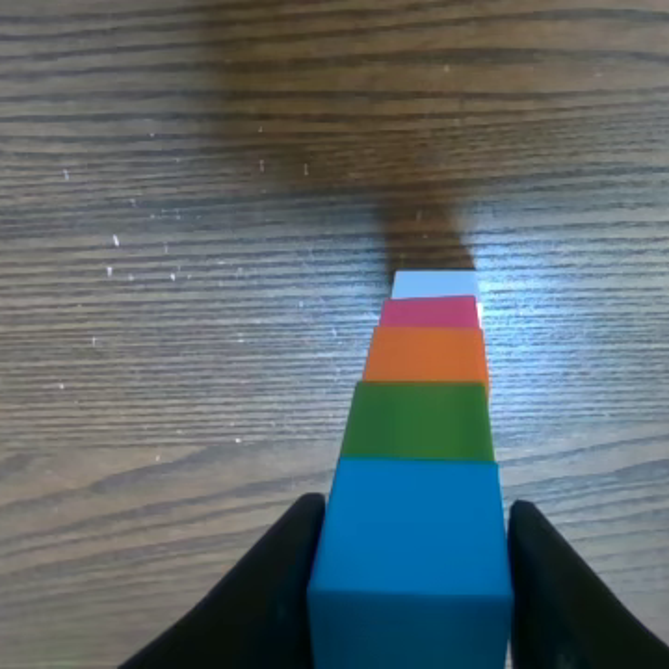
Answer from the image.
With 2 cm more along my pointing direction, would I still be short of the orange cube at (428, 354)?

Yep.

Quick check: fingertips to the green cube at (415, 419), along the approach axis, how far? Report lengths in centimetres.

Depth-wise, along the approach, the green cube at (415, 419) lies in front of the fingers by 1.1 cm.

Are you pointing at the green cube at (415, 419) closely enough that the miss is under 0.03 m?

Yep.

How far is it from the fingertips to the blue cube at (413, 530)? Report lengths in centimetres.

Right now, the blue cube at (413, 530) is 2.0 cm from the gripper tips.

